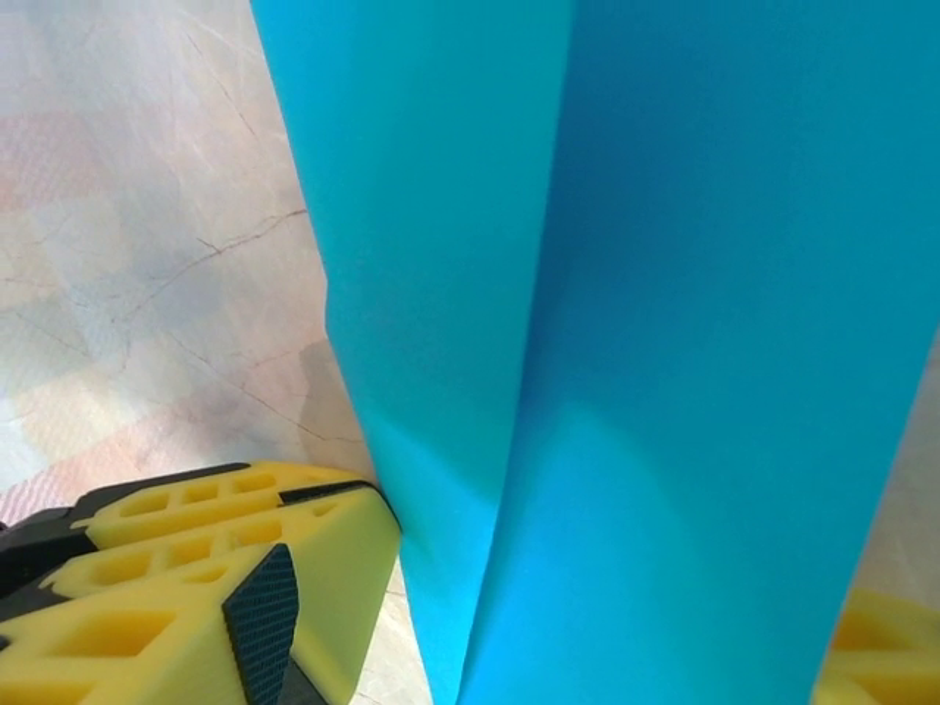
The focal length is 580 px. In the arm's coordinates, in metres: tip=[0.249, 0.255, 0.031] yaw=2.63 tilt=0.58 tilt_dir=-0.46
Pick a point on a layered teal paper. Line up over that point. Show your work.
Layered teal paper: at (627, 235)
Where the gripper would land: (527, 504)
Offset right in the picture: about 0.013 m
Offset up in the picture: about 0.053 m
Picture right, in the arm's axes = (cos(yaw), sin(yaw)) = (cos(2.63), sin(2.63)) = (-0.872, 0.490)
Picture up, in the arm's axes = (-sin(yaw), cos(yaw)) = (-0.490, -0.872)
Move = offset right * picture right + offset up * picture up = 0.013 * (-0.872, 0.490) + 0.053 * (-0.490, -0.872) = (-0.037, -0.040) m
New position = tip + move = (0.249, 0.255) + (-0.037, -0.040) = (0.212, 0.215) m
Length of the move = sqrt((-0.037)^2 + (-0.040)^2) = 0.054 m
Lined up already (within 0.02 m)? 0.054 >= 0.02, so no
